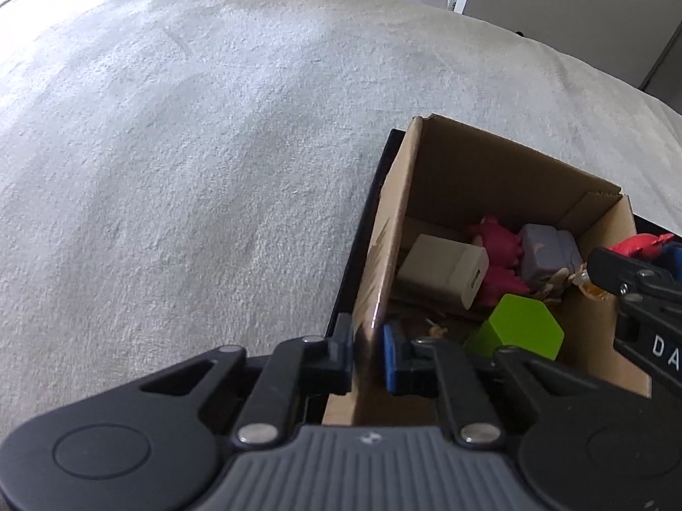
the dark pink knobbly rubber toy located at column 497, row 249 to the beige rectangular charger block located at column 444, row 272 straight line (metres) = 0.043
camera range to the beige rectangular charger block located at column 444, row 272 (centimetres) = 21.5
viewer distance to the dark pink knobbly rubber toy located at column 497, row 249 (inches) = 9.1
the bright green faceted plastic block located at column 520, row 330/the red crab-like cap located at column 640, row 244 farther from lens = bright green faceted plastic block
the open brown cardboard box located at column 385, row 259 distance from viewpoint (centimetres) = 15.2
